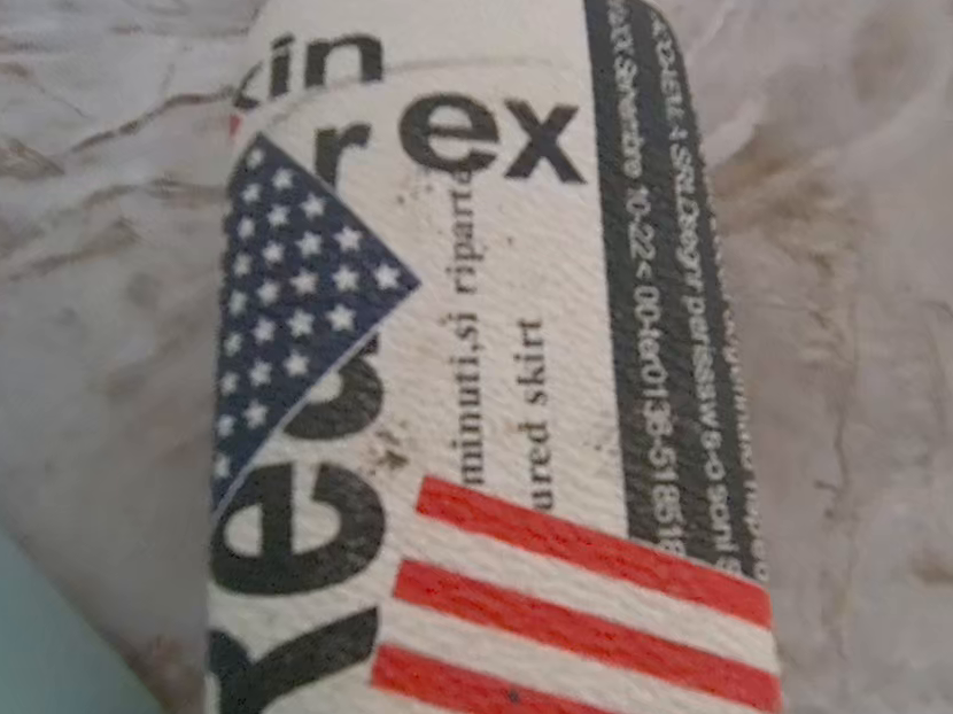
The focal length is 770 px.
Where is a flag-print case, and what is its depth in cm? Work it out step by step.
Pixel: (496, 448)
Edges: (210, 518), (756, 518)
Span in pixels = 756 - 210 = 546 px
True span: about 5.4 cm
Depth = focal length * true span / span in pixels = 770 * 5.4 / 546 = 7.6 cm
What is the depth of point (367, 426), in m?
0.076
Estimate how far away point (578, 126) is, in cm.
9.0
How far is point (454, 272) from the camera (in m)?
0.082
